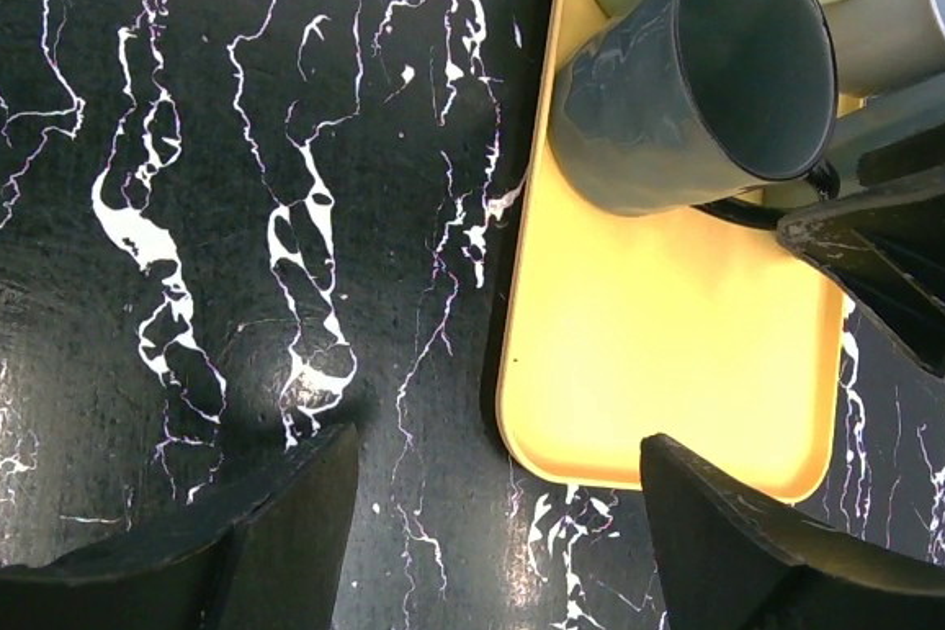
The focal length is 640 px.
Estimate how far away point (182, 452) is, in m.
0.218
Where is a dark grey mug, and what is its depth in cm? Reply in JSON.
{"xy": [710, 72], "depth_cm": 29.1}
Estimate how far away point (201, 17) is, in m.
0.222
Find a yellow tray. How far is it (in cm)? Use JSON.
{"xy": [677, 324], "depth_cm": 32.7}
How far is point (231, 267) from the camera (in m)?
0.226
